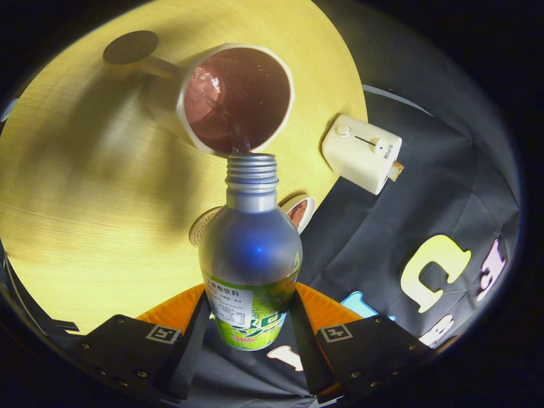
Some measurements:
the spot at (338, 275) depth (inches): 24
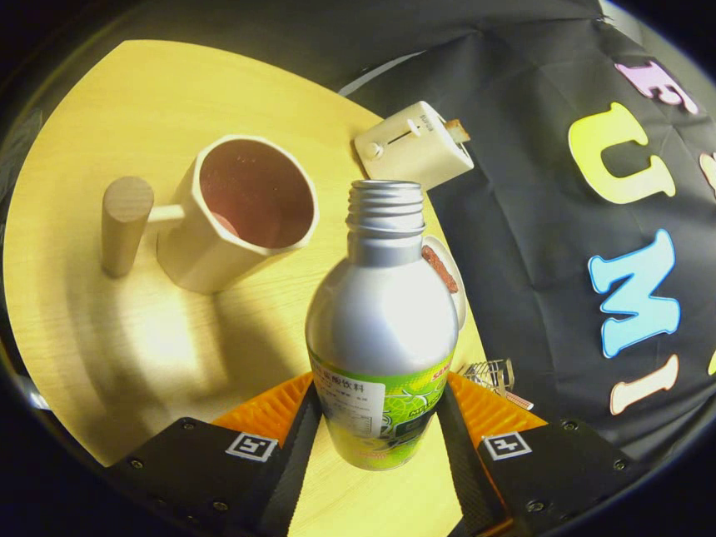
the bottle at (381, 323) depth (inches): 3
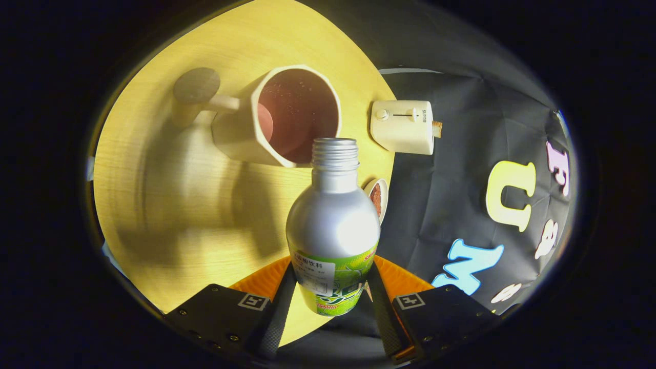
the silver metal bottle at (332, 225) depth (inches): 3
